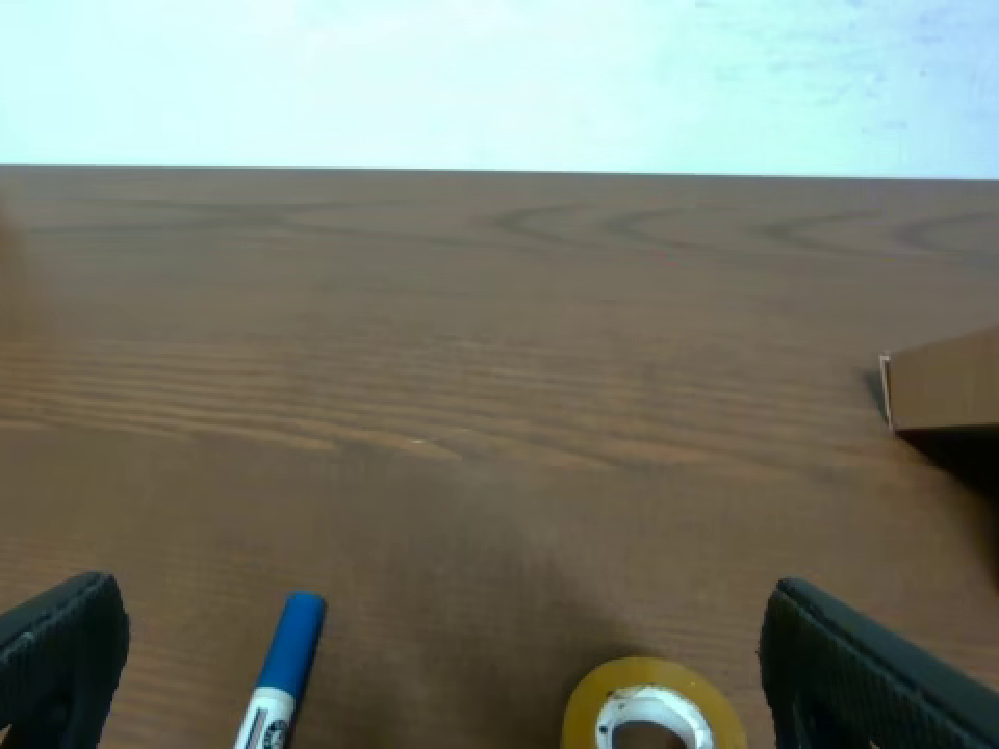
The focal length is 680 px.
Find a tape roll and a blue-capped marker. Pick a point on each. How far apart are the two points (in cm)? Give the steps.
Tape roll: pixel (648, 689), depth: about 21.9 cm
Blue-capped marker: pixel (277, 693), depth: about 22.5 cm
Offset in the image plane: about 12.2 cm
Depth offset = 22.5 - 21.9 = 0.6 cm
Straight-line distance = sqrt(offset in the image plane^2 + depth offset^2) = sqrt(12.2^2 + 0.6^2) = 12.2 cm
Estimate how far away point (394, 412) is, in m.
0.353
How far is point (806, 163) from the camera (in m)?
0.540
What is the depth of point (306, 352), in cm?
39.7
